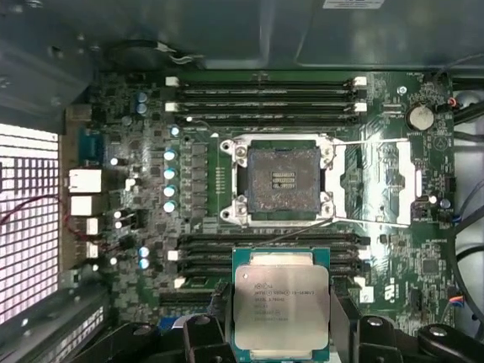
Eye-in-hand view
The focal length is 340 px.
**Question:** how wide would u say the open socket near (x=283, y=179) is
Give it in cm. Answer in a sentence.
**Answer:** I'd put it at 7.0cm.

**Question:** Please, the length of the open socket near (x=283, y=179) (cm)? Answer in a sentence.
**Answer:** That's around 13.9cm.

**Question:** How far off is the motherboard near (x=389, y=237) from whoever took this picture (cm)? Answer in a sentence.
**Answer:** I'd say 27.4cm.

